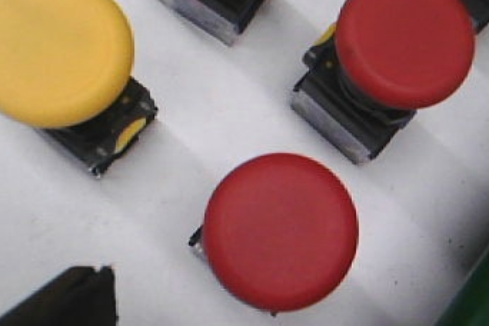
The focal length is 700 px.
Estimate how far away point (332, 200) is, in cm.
17.1
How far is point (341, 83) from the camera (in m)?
0.21
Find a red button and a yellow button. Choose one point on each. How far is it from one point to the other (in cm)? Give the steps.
Red button: at (280, 225), depth ≈ 16.8 cm
Yellow button: at (49, 39), depth ≈ 16.8 cm
Offset across the image ≈ 7.1 cm
Depth offset = 16.8 - 16.8 = 0.0 cm
Straight-line distance = √(offset across the image² + depth offset²) = √(7.1² + 0.0²) = 7.1 cm
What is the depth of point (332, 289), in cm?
17.0
